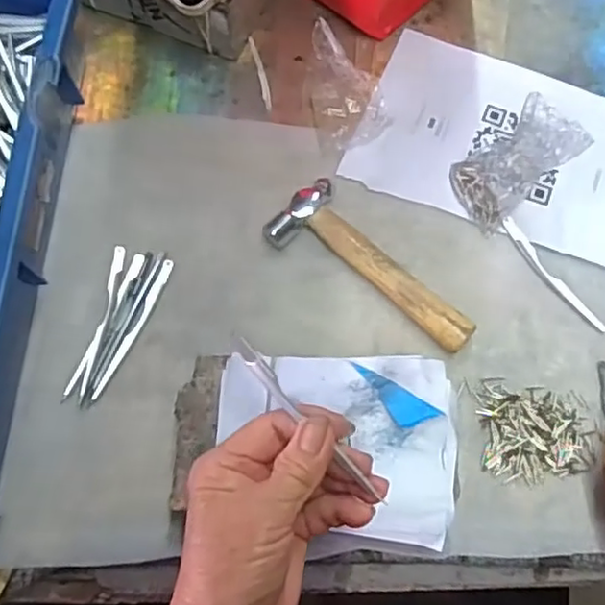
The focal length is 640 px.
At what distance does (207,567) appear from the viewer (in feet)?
0.928

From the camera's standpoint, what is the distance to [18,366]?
431 mm

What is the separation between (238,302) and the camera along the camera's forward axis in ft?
1.474

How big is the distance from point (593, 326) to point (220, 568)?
0.963 feet

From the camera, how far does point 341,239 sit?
0.441 meters

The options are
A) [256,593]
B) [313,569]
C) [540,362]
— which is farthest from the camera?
[540,362]

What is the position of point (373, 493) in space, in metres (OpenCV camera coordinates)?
(0.035, 0.089, 0.309)

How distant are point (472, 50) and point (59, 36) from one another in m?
0.309

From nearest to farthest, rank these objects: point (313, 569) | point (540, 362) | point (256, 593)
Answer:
point (256, 593) < point (313, 569) < point (540, 362)

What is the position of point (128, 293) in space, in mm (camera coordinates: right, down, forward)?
(-116, -8, 445)

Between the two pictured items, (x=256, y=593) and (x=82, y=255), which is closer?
(x=256, y=593)

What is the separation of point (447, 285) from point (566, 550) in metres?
0.179

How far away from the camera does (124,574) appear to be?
40.1 cm

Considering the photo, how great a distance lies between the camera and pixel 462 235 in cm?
45.6

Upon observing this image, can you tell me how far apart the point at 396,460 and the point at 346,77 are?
0.923 feet

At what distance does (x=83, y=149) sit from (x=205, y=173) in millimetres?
94

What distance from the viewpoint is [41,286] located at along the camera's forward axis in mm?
448

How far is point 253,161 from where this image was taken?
1.546 feet

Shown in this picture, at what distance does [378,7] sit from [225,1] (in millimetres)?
117

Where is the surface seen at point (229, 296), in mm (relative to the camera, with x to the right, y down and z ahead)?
(-49, -6, 450)

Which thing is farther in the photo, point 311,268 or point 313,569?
point 311,268

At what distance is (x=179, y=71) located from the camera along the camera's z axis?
497mm

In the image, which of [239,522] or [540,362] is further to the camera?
[540,362]
